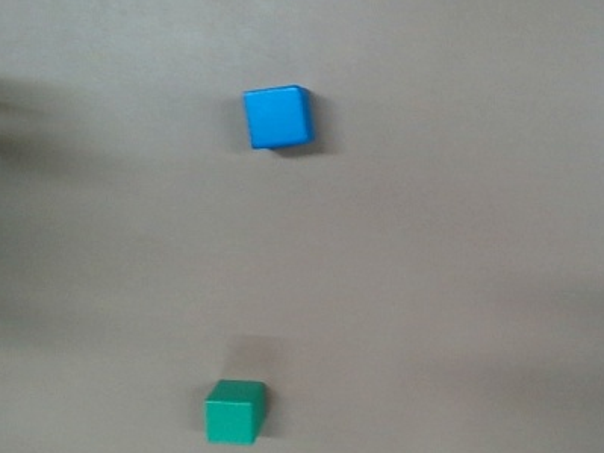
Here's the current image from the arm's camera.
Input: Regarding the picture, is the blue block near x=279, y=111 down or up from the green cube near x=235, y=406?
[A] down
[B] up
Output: B
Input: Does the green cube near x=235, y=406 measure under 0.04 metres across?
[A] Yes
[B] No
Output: B
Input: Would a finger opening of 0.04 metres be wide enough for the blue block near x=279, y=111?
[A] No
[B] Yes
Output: A
